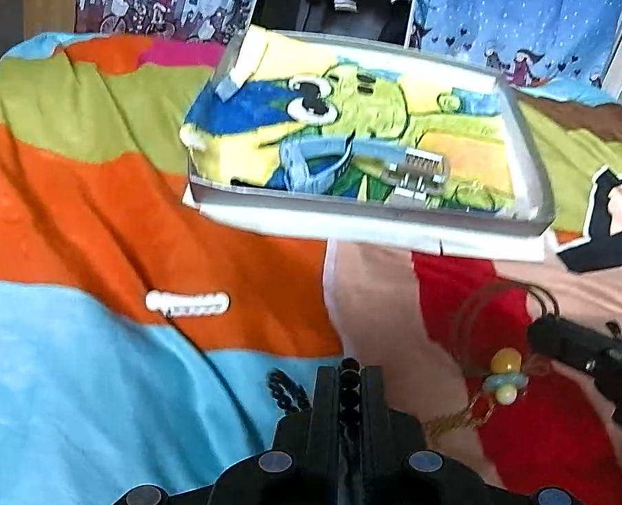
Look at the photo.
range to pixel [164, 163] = 15.5 inches
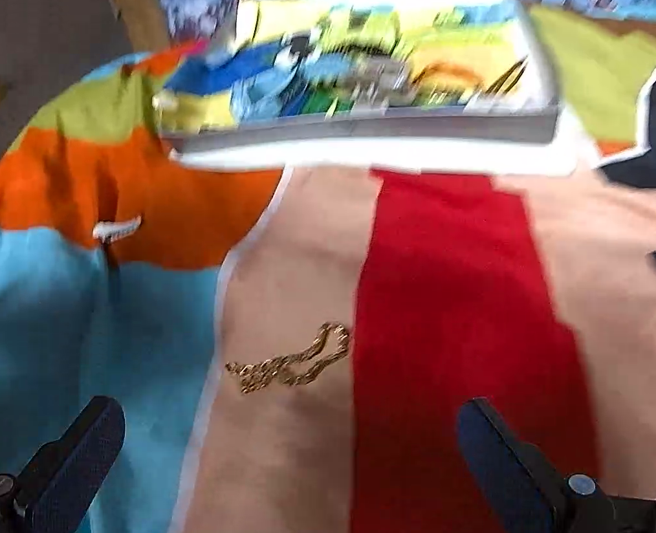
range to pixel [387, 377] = 6.8 inches
